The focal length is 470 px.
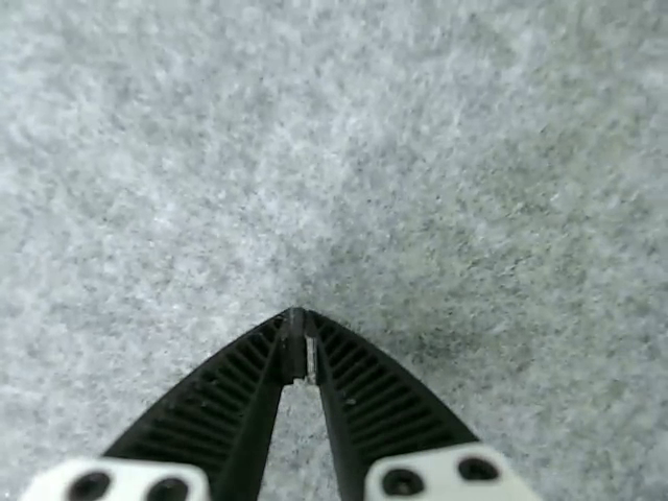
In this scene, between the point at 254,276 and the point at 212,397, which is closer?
the point at 212,397

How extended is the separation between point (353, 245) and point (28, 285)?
3.13 inches

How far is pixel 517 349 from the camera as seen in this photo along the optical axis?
123mm

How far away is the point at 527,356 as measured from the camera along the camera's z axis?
0.405 feet

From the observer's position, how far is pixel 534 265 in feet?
0.38

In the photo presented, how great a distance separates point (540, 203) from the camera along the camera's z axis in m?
0.11

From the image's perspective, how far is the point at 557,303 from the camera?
119 mm

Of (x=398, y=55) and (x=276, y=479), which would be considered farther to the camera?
(x=276, y=479)

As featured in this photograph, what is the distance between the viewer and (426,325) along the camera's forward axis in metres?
0.12

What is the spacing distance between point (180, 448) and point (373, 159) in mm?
71

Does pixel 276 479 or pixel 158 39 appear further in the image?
pixel 276 479

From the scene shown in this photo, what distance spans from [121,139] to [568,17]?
101 millimetres

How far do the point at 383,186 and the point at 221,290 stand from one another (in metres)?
0.05

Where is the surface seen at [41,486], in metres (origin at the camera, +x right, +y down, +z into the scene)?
(-0.042, 0.036, 0.071)

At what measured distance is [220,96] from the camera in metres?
0.10

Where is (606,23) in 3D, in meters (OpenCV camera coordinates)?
(0.062, -0.048, 0.102)

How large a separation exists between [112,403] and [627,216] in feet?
0.45

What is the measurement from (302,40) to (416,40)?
25 mm

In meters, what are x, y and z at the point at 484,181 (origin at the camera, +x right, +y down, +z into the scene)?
(0.038, -0.015, 0.111)

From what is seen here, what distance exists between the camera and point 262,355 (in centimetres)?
10.6

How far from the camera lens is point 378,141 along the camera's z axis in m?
0.11
